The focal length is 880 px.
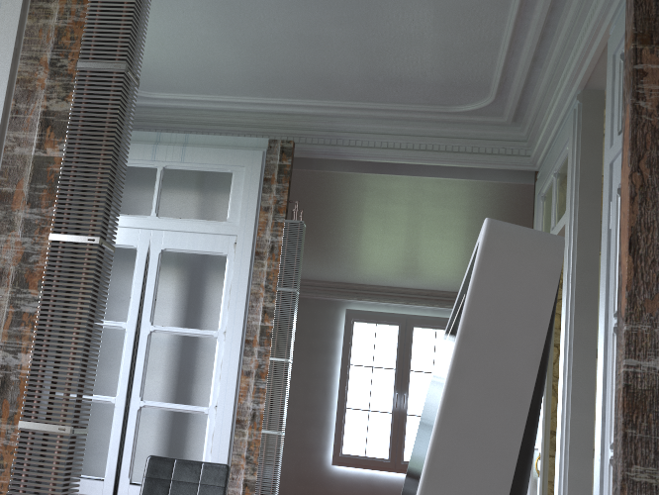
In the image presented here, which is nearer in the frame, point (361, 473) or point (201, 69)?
point (201, 69)

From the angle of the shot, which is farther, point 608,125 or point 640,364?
point 608,125

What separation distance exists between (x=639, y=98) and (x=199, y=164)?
147 inches

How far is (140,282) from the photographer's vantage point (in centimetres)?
509

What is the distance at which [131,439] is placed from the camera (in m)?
4.90

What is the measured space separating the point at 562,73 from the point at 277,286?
1.91 metres

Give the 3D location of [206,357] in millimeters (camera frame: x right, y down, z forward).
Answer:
(-753, 674, 5319)

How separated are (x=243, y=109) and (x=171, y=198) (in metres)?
0.76

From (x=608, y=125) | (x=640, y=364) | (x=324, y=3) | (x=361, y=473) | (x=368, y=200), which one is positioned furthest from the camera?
(x=361, y=473)

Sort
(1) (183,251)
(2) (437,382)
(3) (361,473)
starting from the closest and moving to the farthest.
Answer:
(2) (437,382)
(1) (183,251)
(3) (361,473)

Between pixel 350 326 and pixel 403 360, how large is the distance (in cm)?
80

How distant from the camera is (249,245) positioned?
16.6 feet

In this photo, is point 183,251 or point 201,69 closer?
point 201,69

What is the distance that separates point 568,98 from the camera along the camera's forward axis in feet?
13.9

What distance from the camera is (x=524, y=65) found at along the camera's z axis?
436 centimetres

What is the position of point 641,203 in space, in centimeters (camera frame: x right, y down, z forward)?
(58, -8, 169)

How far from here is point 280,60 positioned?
460 centimetres

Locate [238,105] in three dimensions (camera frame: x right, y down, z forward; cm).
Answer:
(-55, -86, 529)

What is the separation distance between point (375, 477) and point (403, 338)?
1781 mm

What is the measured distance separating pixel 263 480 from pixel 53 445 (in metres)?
3.08

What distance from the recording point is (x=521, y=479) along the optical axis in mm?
254

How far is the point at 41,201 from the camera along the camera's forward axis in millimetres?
1894

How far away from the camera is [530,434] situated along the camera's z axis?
0.83ft
